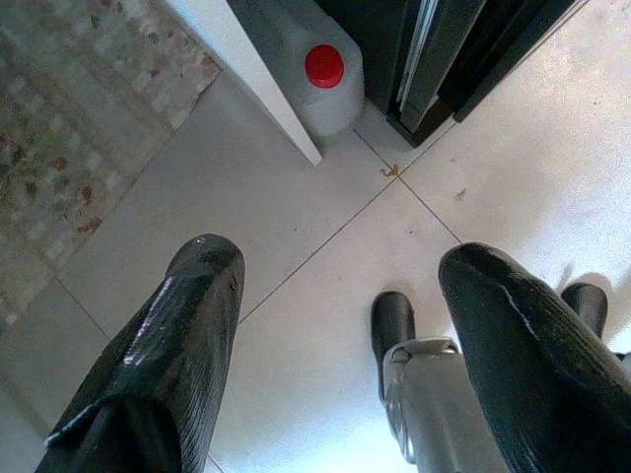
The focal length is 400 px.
What is the distance between the camera and the spot at pixel column 258, row 85? Give it in metres. Answer: 0.288
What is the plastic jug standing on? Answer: The tiled floor.
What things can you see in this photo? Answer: I can see a plastic jug, a tiled floor, a patterned surface, the edge of a white panel, a dark frame and the gripper's black fingers.
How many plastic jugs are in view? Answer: Just one.
Of the red cap seen at column 316, row 74 and the spot at pixel column 47, row 95, which sits deeper in the scene? Answer: spot at pixel column 47, row 95
Estimate depth: the spot at pixel column 612, row 289. Give it in metres. Answer: 0.614
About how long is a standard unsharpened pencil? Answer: A standard unsharpened pencil is about 19 centimetres long.
